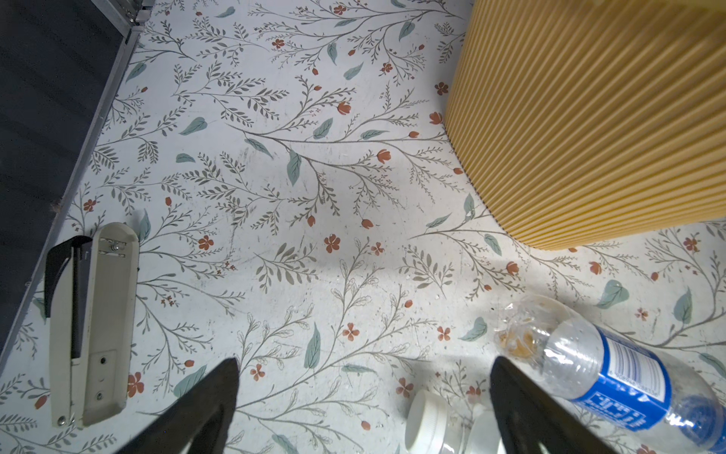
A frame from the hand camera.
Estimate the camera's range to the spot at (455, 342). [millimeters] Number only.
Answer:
226
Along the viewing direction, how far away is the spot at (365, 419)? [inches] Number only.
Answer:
8.3
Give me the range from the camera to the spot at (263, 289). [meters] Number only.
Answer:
0.243
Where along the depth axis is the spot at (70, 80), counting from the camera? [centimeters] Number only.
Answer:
33.3
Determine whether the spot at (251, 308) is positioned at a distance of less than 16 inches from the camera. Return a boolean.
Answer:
true
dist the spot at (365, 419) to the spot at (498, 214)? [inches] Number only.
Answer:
8.1
